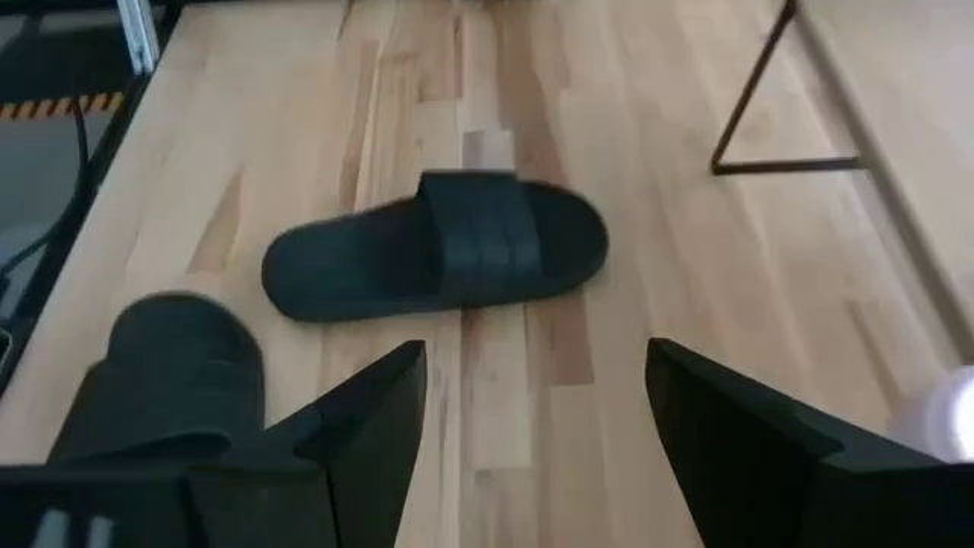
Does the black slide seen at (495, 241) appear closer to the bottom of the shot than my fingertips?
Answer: no
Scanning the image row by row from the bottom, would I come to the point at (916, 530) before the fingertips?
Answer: yes
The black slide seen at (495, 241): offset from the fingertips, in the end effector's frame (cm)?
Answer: left 1.3 centimetres, down 3.4 centimetres, forward 20.5 centimetres
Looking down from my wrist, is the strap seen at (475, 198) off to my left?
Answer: yes
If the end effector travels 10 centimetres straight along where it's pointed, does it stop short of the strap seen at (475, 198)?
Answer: yes
